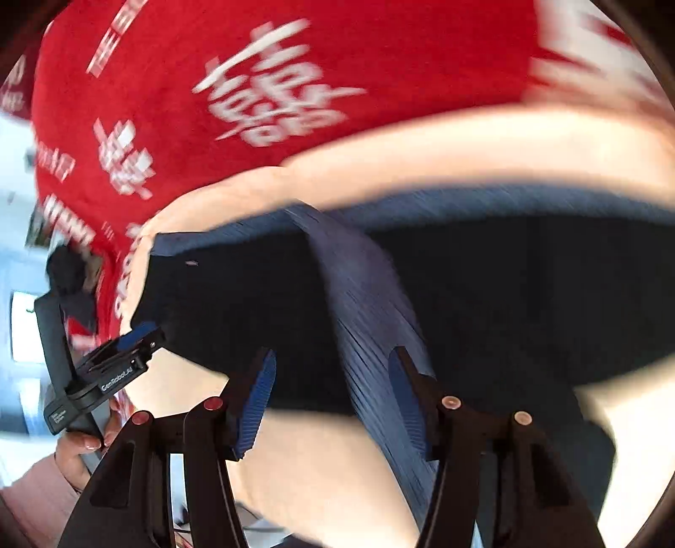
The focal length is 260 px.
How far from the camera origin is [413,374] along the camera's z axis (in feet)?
0.296

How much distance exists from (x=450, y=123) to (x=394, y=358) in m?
0.217

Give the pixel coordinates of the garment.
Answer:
[363,312]

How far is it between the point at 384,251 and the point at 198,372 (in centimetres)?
29.2

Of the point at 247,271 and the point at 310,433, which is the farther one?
the point at 247,271

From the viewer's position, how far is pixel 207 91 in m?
0.212

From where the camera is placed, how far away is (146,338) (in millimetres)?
194

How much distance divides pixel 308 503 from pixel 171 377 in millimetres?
295

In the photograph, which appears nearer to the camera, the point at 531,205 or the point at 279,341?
the point at 531,205

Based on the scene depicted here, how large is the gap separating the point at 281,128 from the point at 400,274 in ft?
0.759

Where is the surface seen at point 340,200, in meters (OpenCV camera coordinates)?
(0.009, -0.088, 0.250)

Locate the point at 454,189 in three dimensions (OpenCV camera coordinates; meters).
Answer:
(0.090, -0.072, 0.167)

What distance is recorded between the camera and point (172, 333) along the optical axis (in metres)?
0.335

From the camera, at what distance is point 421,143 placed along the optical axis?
20.3 cm

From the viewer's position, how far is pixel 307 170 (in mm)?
286

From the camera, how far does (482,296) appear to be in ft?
0.473

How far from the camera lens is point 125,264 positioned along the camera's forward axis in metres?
0.649

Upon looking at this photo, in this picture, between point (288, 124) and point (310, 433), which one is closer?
point (310, 433)
